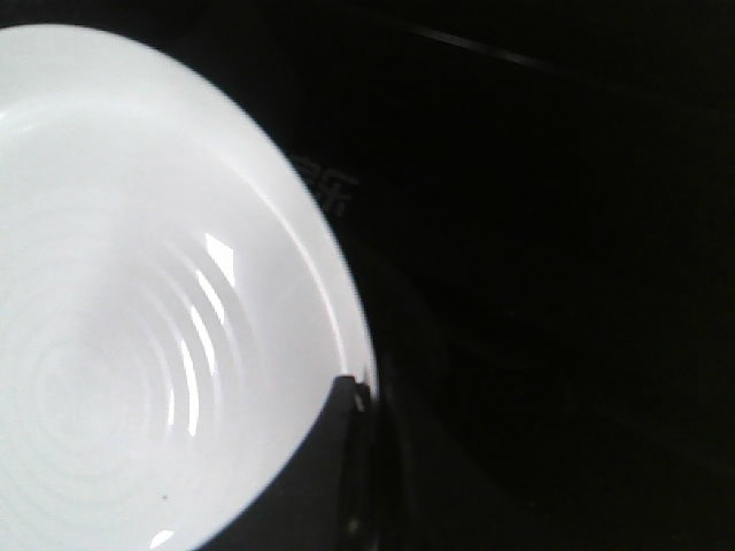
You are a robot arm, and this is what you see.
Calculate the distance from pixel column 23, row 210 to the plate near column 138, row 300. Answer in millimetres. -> 38 millimeters
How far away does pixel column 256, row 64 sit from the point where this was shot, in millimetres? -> 233 millimeters
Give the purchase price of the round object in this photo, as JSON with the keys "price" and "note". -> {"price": null, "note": "The price can't be told from the photo."}
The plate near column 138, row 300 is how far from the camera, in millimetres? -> 146 millimeters
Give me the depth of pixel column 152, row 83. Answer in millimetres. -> 142 millimeters
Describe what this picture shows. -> A glossy white plate with concentric ridges lies at the left on a very dark surface, with a dark gripper finger at its lower right edge.
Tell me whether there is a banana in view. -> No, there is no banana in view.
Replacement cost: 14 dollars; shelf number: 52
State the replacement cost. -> The replacement cost is 14 dollars.
